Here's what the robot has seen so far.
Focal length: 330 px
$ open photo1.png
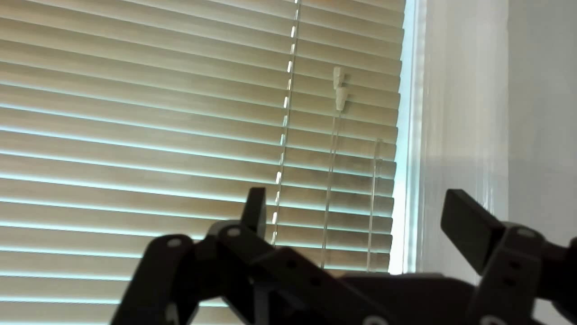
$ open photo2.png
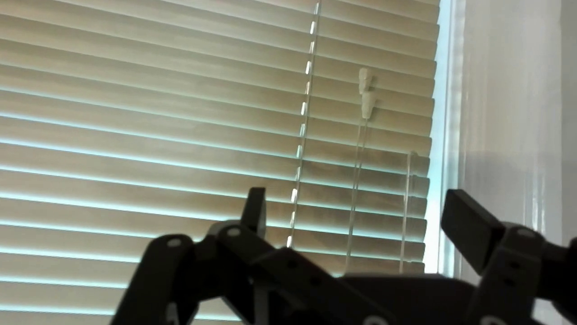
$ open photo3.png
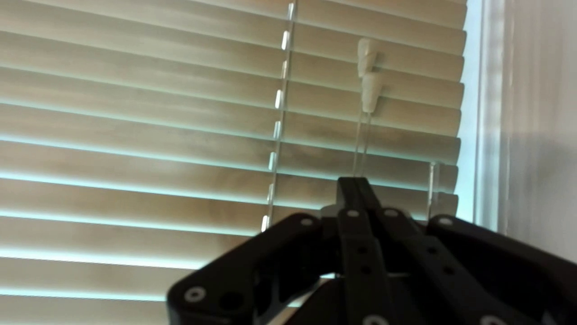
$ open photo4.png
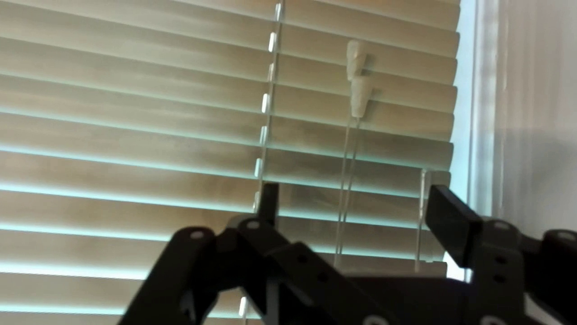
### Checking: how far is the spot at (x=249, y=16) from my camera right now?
7.7 inches

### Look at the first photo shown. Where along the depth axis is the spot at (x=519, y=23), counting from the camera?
14.8 inches

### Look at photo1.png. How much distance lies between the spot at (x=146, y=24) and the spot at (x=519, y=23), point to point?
15.8 inches

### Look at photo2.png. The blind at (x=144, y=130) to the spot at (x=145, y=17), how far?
3.6 inches

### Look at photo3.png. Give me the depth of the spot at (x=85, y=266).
6.8 inches

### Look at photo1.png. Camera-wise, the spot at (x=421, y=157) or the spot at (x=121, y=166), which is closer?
the spot at (x=121, y=166)

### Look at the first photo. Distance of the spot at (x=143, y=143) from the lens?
11.7 inches

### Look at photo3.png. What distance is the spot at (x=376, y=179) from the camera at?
8.2 inches

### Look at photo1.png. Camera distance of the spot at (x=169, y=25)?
12.3 inches

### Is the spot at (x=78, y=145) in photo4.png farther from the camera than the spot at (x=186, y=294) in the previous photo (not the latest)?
yes

